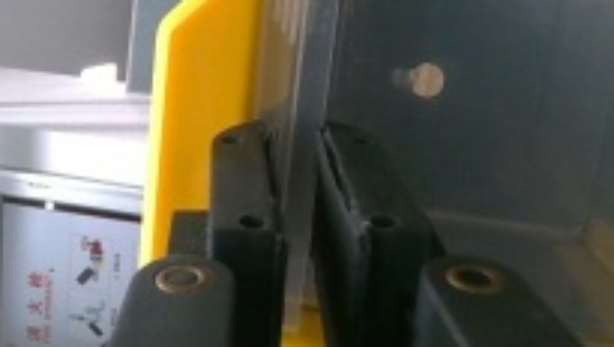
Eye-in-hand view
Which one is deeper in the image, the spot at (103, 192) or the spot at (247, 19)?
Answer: the spot at (103, 192)
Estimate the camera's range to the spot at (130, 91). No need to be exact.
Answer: 2.1 m
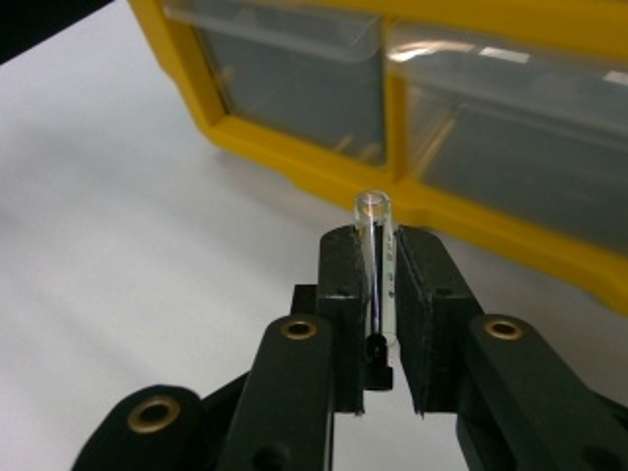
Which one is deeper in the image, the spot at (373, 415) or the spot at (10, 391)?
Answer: the spot at (10, 391)
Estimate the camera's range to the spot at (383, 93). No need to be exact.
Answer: 0.2 m
